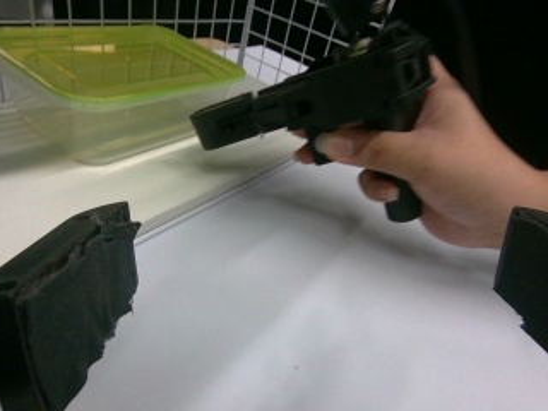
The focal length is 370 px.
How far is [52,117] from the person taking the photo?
0.219m

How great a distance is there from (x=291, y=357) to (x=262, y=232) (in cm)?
8.9

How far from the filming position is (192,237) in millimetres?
228

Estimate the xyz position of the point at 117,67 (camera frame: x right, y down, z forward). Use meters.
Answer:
(-0.131, -0.116, 0.314)

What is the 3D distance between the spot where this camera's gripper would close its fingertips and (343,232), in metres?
0.163

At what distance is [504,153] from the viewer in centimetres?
20.8

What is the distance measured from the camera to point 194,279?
203mm

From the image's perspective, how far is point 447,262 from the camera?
0.275 meters

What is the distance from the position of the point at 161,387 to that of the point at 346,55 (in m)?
0.186

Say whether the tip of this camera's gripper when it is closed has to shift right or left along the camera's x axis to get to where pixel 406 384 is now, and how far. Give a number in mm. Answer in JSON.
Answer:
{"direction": "right", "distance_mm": 55}

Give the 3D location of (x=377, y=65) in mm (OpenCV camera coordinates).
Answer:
(51, -68, 180)

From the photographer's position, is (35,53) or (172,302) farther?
(35,53)

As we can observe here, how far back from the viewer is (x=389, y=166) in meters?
0.210

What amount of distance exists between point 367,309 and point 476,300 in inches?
3.49

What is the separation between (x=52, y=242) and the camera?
0.069 meters

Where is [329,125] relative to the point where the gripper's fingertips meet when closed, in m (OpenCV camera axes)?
(0.018, -0.051, 0.087)

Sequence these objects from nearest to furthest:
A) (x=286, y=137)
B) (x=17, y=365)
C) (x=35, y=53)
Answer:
(x=17, y=365)
(x=35, y=53)
(x=286, y=137)

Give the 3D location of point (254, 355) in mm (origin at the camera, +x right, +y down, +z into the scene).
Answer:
(-9, 71, 176)

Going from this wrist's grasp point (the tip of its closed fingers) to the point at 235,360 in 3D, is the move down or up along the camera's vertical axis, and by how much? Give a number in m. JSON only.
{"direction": "down", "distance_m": 0.064}

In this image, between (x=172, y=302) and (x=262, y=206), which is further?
(x=262, y=206)

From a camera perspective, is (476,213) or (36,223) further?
(476,213)

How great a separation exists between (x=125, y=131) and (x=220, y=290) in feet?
0.382

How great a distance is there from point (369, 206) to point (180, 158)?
15.5cm

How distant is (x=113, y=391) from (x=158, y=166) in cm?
14.4

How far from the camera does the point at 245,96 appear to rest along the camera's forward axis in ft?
0.726

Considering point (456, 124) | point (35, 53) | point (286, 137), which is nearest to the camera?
point (456, 124)

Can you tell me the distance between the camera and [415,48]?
0.181 metres
